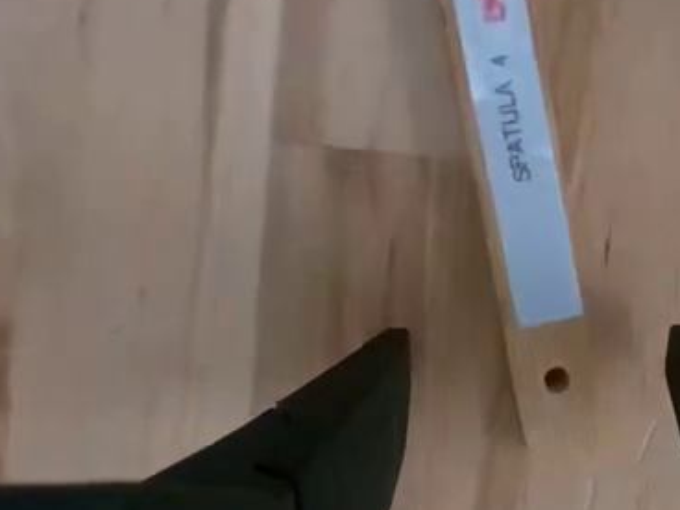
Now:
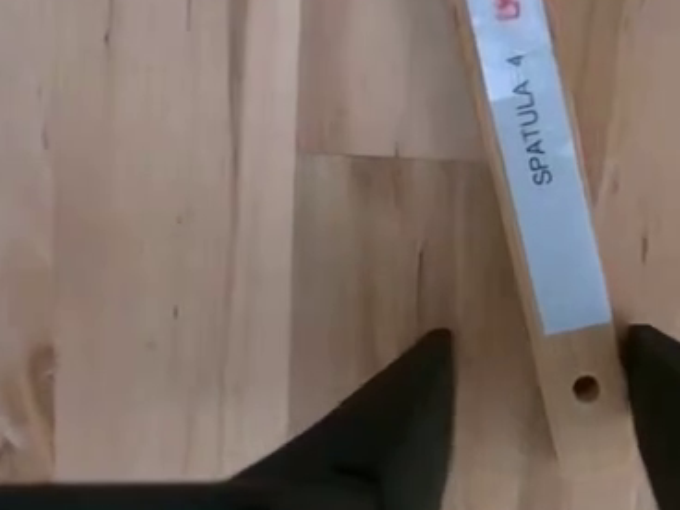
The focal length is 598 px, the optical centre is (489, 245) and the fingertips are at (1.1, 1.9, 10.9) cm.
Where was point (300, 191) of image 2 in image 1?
[273, 178]
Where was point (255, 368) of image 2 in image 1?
[221, 357]
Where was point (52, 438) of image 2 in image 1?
[5, 418]
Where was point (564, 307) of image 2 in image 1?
[538, 301]
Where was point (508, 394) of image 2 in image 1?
[474, 387]
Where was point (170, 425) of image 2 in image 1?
[130, 411]
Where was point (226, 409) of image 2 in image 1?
[189, 396]
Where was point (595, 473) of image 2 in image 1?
[562, 463]
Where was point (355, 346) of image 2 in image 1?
[323, 338]
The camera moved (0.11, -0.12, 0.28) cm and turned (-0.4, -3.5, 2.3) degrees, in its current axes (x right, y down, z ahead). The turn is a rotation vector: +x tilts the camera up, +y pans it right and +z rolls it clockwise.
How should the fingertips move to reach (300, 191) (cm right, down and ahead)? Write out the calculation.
Match in image 1: (273, 178)
Lens distortion: small
With the camera's turn undone = (273, 178) rotated by (0.4, 3.5, -2.3) degrees = (311, 183)
Parallax in x = 311 − 300 = 11 px
Pixels from centre = 311 − 489 = -178 px
Depth = (focal length × move right − pixels from centre × move ahead) / parallax = (598 × 0.11 − (-178) × 0.28) / 11 = (65.78 − (-49.84)) / 11 = 115.62 / 11 = 10.5 cm
Right of the camera = (x − centre x) × depth / focal length = (300 − 489) × 10.5 / 598 = -3.3 cm
Down from the camera = (y − centre y) × depth / focal length = (191 − 245) × 10.5 / 598 = -0.9 cm
From the fingertips = (right, down, depth) − fingertips = (-3.3, -0.9, 10.5) − (1.1, 1.9, 10.9) = (-4.4, -2.8, -0.4) cm
Between the fingers? no
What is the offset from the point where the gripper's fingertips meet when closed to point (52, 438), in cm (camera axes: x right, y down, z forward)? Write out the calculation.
Match in image 1: (5, 418)
Lens distortion: small
With the camera's turn undone = (5, 418) rotated by (0.4, 3.5, -2.3) degrees = (70, 423)
Parallax in x = 70 − 52 = 18 px
Pixels from centre = 70 − 489 = -419 px
Depth = (focal length × move right − pixels from centre × move ahead) / parallax = (598 × 0.11 − (-419) × 0.28) / 18 = (65.78 − (-117.32)) / 18 = 183.1 / 18 = 10.2 cm
Right of the camera ≈ -7.6 cm
Down from the camera ≈ 3.4 cm
From the fingertips = (right, down, depth) − fingertips = (-7.6, 3.4, 10.2) − (1.1, 1.9, 10.9) = (-8.7, 1.5, -0.7) cm
Between the fingers? no
